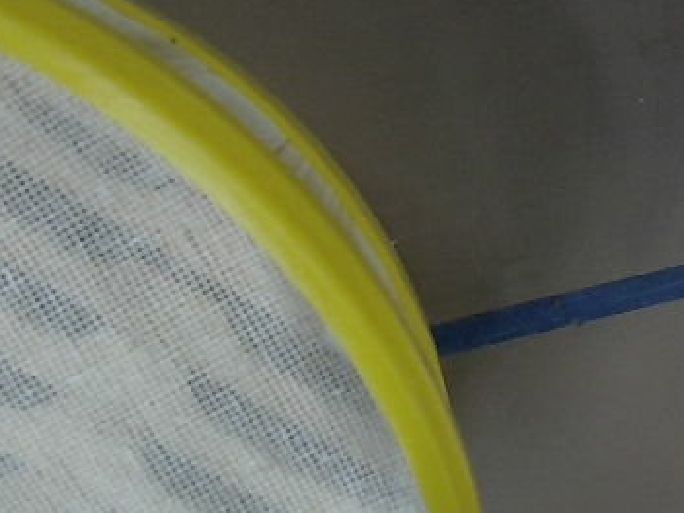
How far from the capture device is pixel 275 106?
5.78 inches

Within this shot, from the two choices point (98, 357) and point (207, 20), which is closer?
point (98, 357)

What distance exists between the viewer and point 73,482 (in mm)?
168

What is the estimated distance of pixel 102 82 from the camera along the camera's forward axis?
0.119m

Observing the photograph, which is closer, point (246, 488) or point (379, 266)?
point (379, 266)

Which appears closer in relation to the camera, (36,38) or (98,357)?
(36,38)

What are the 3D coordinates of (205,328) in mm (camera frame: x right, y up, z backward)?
(-23, -12, -156)

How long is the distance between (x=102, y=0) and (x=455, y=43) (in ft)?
0.417

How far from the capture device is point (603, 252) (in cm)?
25.8

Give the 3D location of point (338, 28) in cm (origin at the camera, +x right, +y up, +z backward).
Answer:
(-0.1, 6.1, -24.5)

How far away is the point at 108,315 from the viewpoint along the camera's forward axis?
0.516ft

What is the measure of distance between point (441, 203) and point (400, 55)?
0.138 feet

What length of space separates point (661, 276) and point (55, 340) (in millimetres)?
174

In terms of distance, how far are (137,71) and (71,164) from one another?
3.3 cm

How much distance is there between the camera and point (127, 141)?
0.145 m

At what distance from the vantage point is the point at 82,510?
0.170 meters

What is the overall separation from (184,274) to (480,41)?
128mm

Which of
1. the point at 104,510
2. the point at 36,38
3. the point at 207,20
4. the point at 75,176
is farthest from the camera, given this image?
the point at 207,20

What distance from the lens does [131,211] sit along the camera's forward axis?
15.0 centimetres

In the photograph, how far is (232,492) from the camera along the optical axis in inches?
6.57

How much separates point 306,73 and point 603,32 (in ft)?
0.267

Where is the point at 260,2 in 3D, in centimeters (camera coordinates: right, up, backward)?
(-2.1, 6.7, -24.4)

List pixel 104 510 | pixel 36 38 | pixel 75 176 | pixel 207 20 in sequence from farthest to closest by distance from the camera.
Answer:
pixel 207 20
pixel 104 510
pixel 75 176
pixel 36 38
